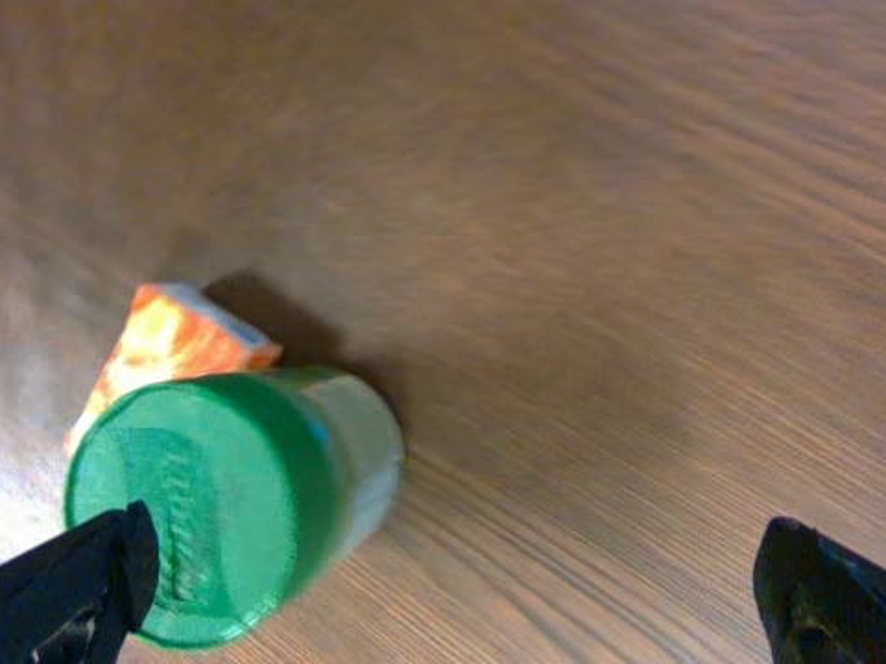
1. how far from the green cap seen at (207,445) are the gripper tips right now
0.074 meters
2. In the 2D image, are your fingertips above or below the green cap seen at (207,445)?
below
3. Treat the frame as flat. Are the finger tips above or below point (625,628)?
above
